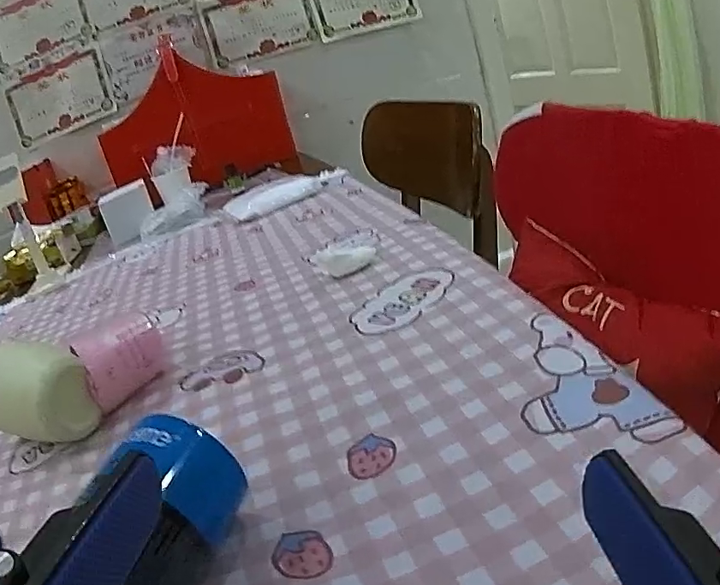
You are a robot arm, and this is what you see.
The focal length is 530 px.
[request] how far the spot at pixel (2, 213) from the red-covered chair @ (665, 263)
I need it in inches. Roughly is fine. Number only.
[reply] 57
[request] how far the spot at pixel (662, 253) from the spot at pixel (154, 46)
I need it in inches. Roughly is fine. Number only.
[reply] 47
[request] how far the spot at pixel (566, 413) from the spot at pixel (338, 191)
I need it in inches. Roughly is fine. Number only.
[reply] 22
[request] how far the spot at pixel (508, 223) from the spot at pixel (314, 132)
I need it in inches. Roughly is fine. Number only.
[reply] 32
[request] How far does the spot at pixel (566, 413) lie from the point of view of this shot? I need it in inches. Roughly is fine. Number only.
[reply] 10
[request] How far does the camera sit from the spot at pixel (662, 253)? I need it in inches. Roughly is fine. Number only.
[reply] 18
